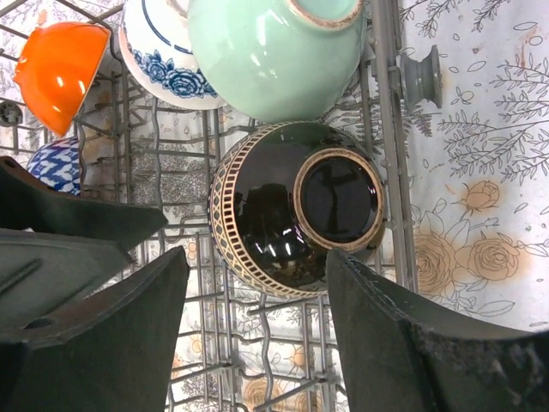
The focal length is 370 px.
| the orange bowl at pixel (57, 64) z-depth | 324 mm |
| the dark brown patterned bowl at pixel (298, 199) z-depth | 186 mm |
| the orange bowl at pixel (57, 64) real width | 69 mm |
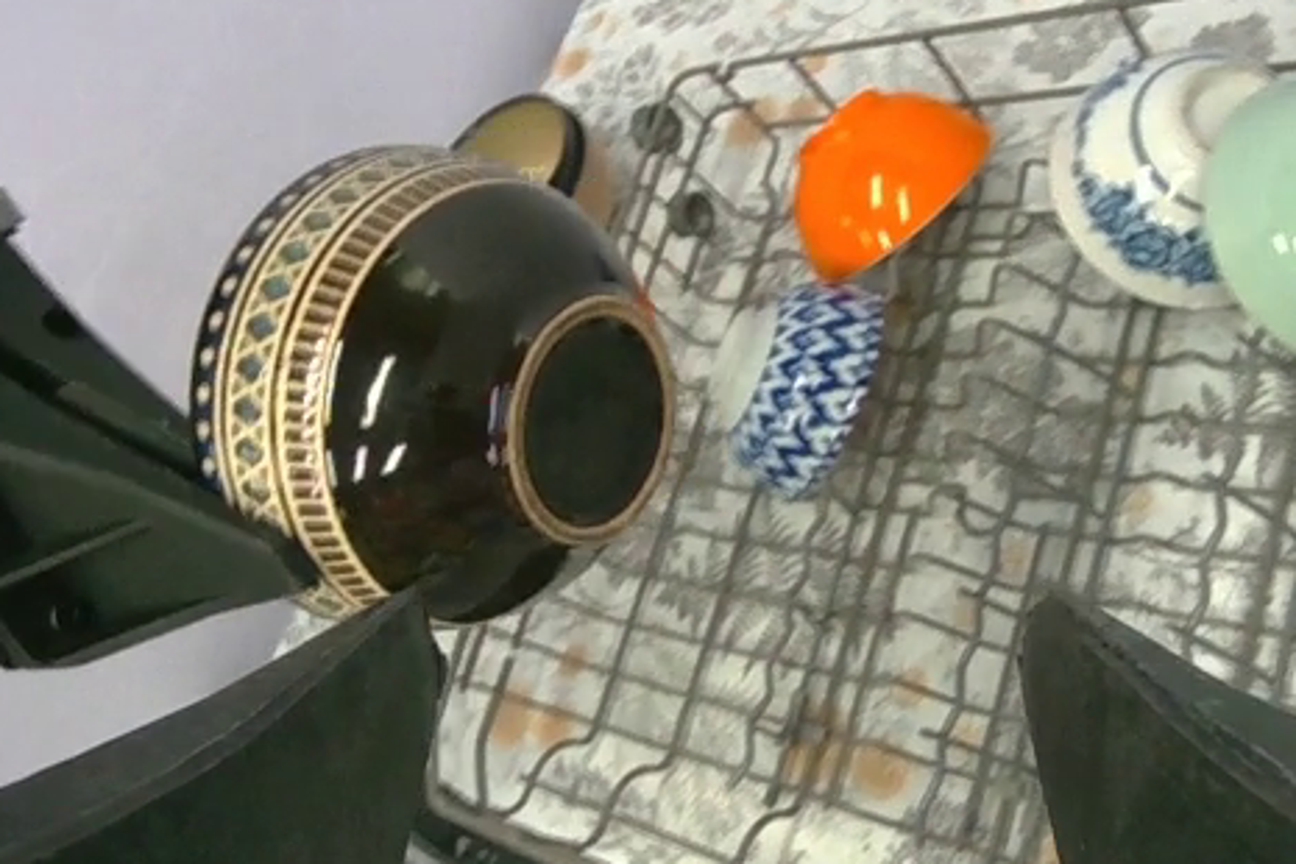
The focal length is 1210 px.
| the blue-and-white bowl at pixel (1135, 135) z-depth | 488 mm |
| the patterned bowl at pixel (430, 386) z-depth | 229 mm |
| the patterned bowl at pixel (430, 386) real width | 92 mm |
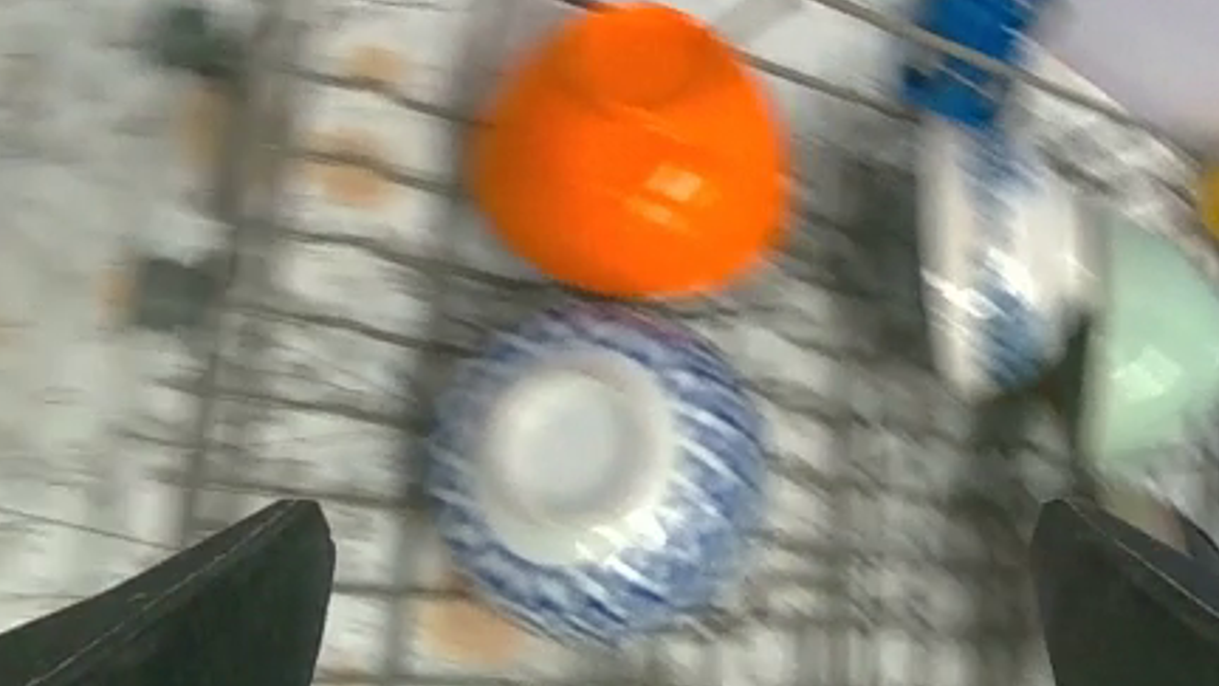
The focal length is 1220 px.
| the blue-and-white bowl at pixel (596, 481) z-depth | 362 mm |
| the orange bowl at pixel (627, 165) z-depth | 396 mm |
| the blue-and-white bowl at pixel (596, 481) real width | 106 mm |
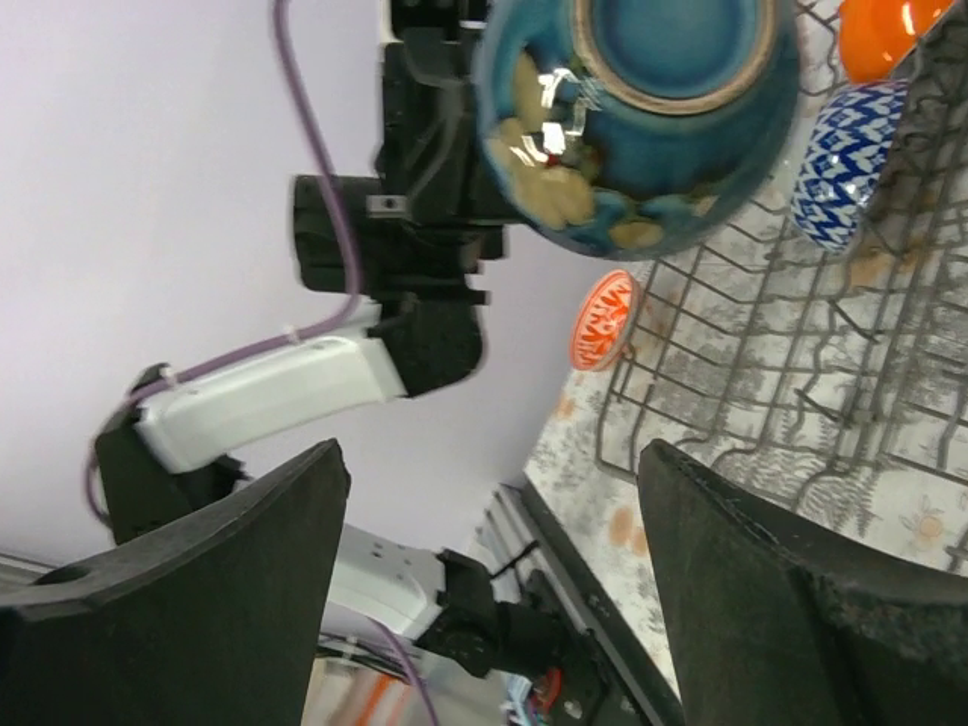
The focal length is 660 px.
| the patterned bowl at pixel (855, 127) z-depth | 390 mm |
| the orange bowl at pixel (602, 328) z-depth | 696 mm |
